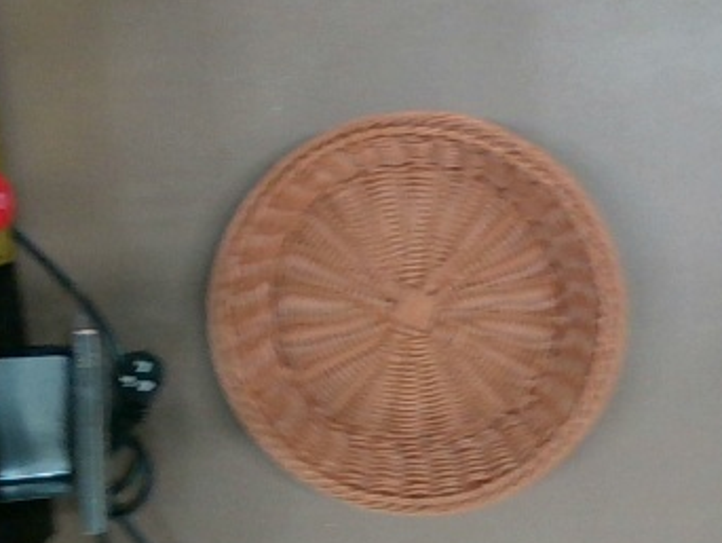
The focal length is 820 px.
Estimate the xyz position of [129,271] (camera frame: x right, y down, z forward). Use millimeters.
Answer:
(-179, 0, 641)

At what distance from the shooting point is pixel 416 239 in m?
0.603

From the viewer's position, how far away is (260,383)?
610 millimetres

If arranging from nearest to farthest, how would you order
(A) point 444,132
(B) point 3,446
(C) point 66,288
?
1. (A) point 444,132
2. (B) point 3,446
3. (C) point 66,288

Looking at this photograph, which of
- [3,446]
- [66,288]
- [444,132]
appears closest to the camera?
[444,132]

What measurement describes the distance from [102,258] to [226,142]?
134 mm

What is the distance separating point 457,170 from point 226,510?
0.331 metres

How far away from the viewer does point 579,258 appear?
57.2 centimetres

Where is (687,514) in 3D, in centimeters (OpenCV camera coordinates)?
(26.0, 19.3, 64.0)

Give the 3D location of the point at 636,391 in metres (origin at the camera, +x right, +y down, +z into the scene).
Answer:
(0.214, 0.093, 0.627)

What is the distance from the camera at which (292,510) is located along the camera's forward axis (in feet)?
2.181

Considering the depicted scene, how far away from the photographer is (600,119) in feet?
1.952

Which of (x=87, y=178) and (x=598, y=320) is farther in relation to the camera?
(x=87, y=178)

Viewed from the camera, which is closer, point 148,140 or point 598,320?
point 598,320

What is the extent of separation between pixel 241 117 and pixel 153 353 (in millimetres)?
198

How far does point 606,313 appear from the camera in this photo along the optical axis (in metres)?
0.565

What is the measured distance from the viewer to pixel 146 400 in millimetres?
643

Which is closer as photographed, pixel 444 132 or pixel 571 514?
pixel 444 132

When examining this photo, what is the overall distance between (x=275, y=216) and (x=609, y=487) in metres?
0.336

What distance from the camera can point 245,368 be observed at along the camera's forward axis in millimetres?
602

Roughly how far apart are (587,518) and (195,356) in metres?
0.338

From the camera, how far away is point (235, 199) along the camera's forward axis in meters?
0.625

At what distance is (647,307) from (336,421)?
252mm
